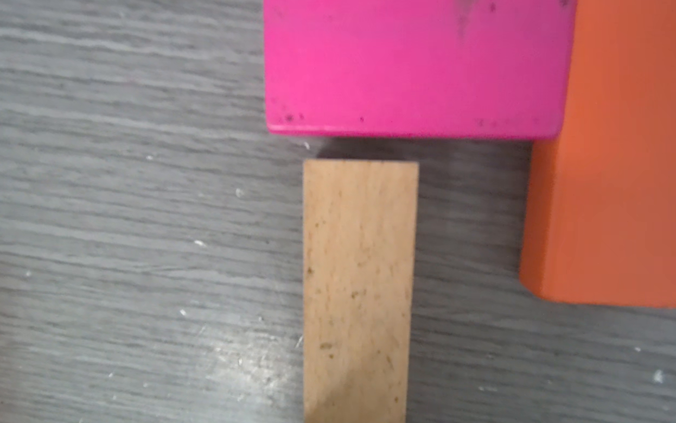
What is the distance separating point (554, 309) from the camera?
0.09 meters

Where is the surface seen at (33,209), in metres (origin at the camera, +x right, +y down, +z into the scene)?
(-0.082, 0.000, 0.104)

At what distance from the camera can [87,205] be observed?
102 millimetres

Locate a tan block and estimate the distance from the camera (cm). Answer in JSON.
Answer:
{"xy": [358, 315], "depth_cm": 7.6}

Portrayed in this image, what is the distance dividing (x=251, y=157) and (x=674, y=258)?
0.10 metres

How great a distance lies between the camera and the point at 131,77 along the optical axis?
0.315 ft

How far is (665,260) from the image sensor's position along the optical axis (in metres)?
0.07

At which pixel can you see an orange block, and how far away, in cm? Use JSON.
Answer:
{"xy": [626, 135], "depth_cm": 6.8}

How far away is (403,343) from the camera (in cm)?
7.6

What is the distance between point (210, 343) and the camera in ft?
0.33

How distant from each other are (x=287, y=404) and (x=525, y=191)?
0.08 metres

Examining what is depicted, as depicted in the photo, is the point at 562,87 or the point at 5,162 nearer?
the point at 562,87

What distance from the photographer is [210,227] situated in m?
0.10

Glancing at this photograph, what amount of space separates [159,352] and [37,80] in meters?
0.07

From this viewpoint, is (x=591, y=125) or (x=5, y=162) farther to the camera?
(x=5, y=162)

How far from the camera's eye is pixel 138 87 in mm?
96

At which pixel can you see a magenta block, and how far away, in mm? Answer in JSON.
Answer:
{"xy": [419, 56], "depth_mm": 72}

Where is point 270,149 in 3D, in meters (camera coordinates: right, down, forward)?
(-0.016, -0.014, 0.093)

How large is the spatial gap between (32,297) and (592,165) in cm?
14.5
